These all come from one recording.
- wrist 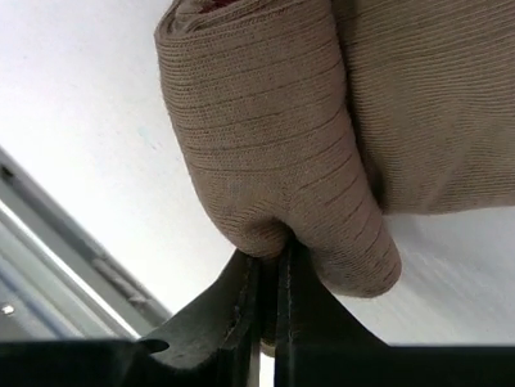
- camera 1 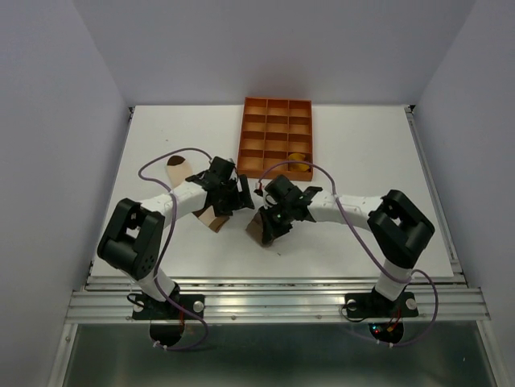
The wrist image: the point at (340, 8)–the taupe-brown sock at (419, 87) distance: 2.6 cm
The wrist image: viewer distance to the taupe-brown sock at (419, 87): 11.1 cm
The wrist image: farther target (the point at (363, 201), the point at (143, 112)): The point at (143, 112)
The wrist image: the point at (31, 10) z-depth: 18.8 cm
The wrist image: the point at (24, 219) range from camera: 26.6 cm
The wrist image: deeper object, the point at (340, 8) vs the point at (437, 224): The point at (437, 224)
